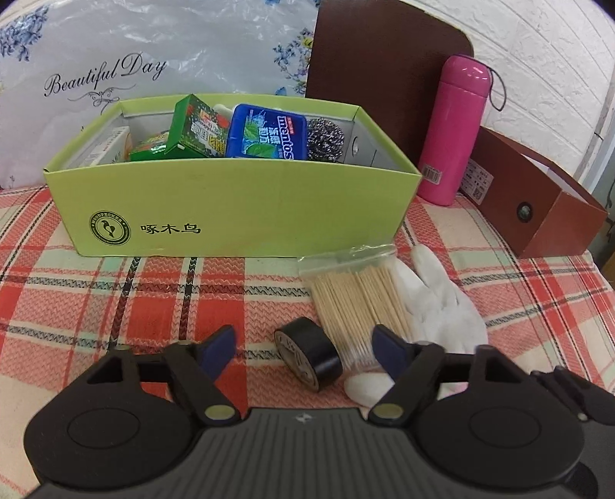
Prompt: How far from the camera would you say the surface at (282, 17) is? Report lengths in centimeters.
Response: 21.2 centimeters

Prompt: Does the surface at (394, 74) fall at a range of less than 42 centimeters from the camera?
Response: Yes

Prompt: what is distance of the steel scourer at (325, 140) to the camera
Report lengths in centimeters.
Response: 20.2 centimeters

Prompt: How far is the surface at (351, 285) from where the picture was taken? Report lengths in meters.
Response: 0.209 meters

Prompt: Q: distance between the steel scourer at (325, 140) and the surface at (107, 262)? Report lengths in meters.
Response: 0.202 meters

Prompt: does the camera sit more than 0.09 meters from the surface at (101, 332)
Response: Yes

